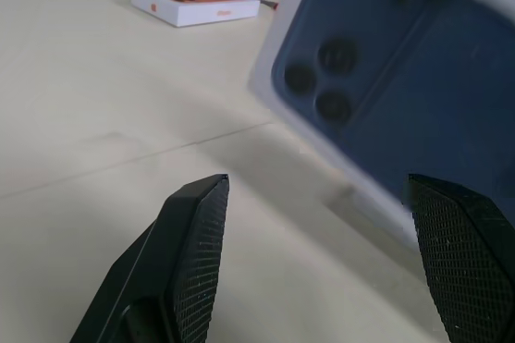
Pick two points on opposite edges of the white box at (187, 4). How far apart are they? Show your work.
Physical size: about 19.7 cm
Edge pixels: (134, 6), (259, 3)
Size in pixels = sqrt((259 - 134)^2 + (6 - 3)^2) = 125 px
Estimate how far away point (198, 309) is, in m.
0.072
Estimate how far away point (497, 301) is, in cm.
6.1
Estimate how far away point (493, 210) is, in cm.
7.4
